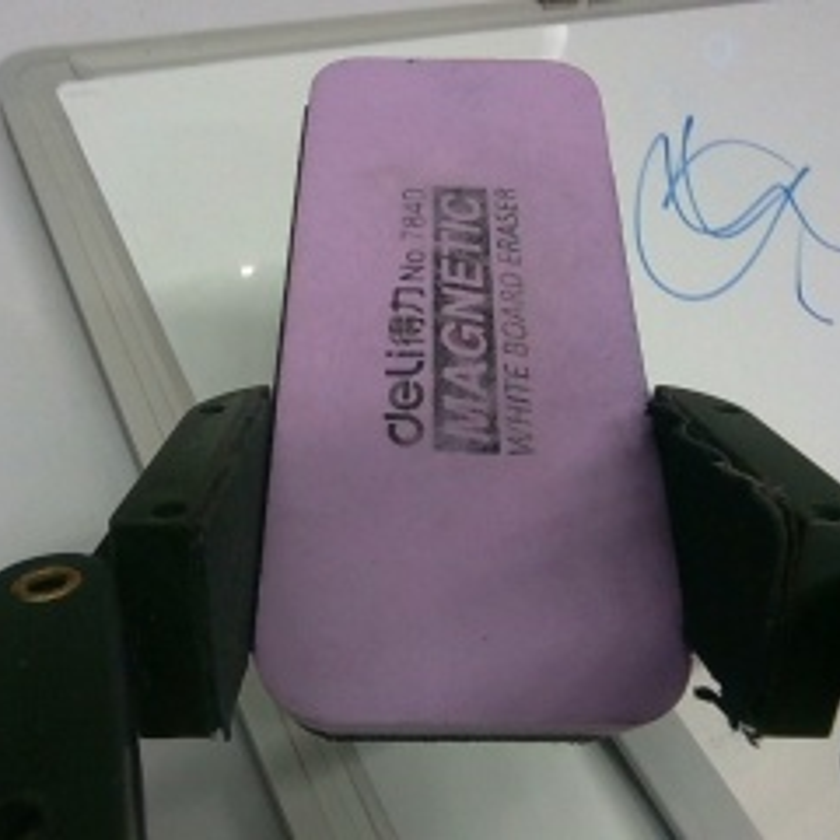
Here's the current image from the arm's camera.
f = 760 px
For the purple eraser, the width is 46 millimeters.
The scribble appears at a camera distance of 263 millimeters.
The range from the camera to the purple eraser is 85 millimeters.
